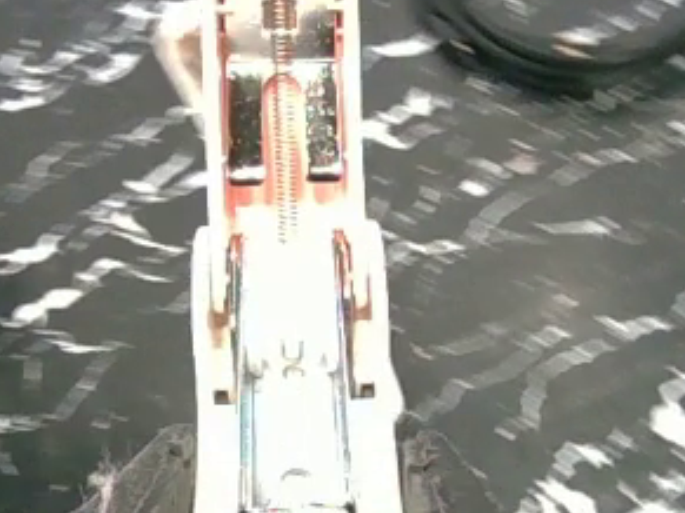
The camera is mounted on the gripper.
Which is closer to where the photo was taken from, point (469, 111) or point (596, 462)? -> Point (596, 462).
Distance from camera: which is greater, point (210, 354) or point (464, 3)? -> Point (464, 3).
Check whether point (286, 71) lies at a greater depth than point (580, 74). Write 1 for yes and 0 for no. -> 0
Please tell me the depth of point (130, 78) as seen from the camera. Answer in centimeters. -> 53.6 cm.
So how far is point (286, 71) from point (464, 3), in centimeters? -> 34.1 cm.
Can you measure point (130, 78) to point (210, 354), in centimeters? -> 41.6 cm.
